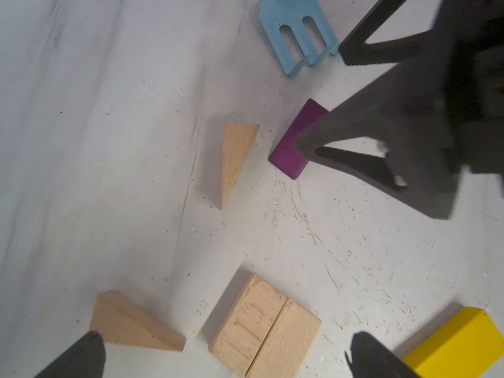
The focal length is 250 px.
the pale wood block at 272,374 offset from fingertips: right 2.8 cm, then down 8.6 cm, then forward 4.1 cm
the blue fork at 292,5 left-right relation to gripper: right
forward TCP travel left to the blue fork at 292,5: 24.1 cm
